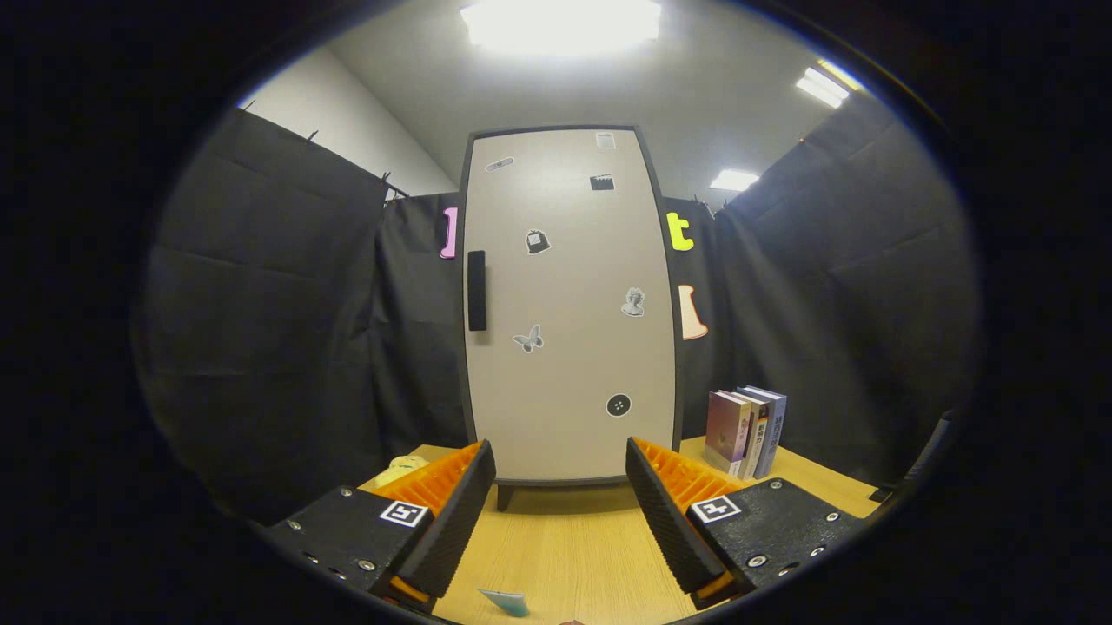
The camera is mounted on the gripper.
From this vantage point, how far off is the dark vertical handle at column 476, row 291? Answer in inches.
roughly 16.8 inches
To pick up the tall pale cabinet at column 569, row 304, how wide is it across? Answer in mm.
roughly 339 millimeters
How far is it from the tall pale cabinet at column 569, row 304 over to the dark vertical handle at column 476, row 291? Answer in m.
roughly 0.147 meters
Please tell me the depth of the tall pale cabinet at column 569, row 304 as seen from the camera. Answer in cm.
roughly 43.5 centimeters
